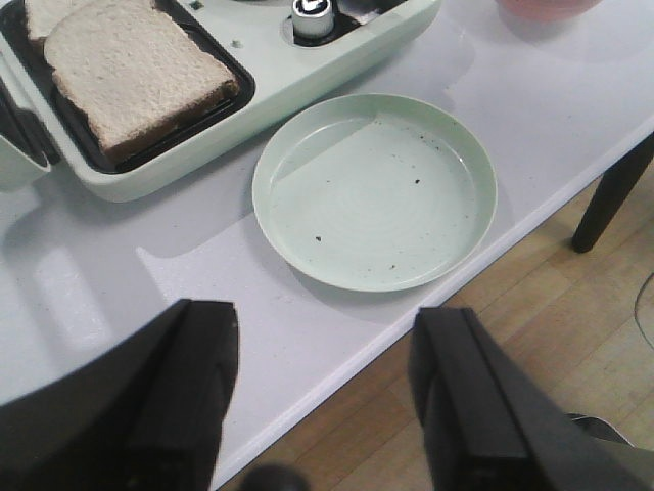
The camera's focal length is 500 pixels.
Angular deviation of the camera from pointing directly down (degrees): 29°
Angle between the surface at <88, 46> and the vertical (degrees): 85°
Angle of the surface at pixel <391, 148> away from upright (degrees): 90°
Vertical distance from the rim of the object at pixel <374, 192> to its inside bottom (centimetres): 1.5cm
